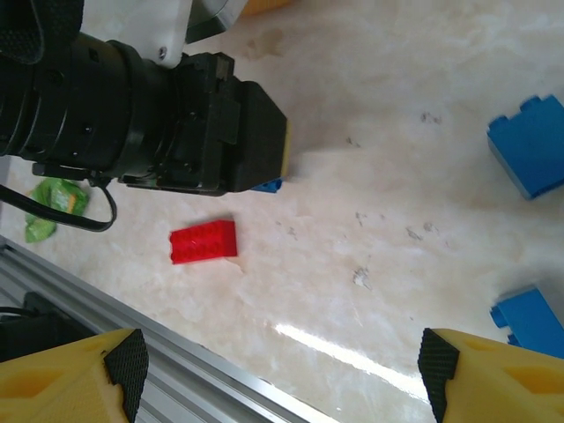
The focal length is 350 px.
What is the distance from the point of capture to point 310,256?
0.861ft

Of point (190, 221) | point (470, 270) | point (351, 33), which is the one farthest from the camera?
point (190, 221)

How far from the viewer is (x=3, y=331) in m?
0.387

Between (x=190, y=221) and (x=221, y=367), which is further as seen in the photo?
(x=190, y=221)

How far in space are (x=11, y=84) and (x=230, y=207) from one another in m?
0.206

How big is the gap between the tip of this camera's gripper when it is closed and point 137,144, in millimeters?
107

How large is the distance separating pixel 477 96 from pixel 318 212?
0.127 m

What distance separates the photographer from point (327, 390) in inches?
9.69

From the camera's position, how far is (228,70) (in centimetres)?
15.9

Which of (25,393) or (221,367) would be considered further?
(221,367)

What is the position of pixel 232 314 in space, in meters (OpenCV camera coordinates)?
(-0.043, 0.085, 0.299)

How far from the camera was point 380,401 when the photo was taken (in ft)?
0.740

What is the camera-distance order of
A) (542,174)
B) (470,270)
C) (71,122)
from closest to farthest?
(71,122)
(542,174)
(470,270)

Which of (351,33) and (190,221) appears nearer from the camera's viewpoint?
(351,33)

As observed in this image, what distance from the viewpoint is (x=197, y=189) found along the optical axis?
5.95 inches

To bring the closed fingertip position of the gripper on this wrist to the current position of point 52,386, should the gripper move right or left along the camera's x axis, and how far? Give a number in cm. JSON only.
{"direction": "left", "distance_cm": 4.2}

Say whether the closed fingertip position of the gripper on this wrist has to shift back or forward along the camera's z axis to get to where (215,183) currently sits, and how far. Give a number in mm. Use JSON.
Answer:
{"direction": "forward", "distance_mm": 60}

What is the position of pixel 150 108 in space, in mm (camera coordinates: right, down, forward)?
(-57, -46, 148)

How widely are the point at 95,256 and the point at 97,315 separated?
0.239 ft

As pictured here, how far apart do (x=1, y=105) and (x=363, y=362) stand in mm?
234

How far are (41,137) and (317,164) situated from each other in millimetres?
182

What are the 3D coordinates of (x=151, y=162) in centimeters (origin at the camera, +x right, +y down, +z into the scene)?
(-6.1, -2.5, 16.1)

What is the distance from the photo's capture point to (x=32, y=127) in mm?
121

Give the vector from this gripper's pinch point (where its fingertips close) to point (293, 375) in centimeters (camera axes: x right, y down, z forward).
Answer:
(0.8, 8.6, 16.8)

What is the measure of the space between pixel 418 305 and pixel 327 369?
0.081m

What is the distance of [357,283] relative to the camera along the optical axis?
24.1 cm

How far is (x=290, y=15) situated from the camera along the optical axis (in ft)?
0.954
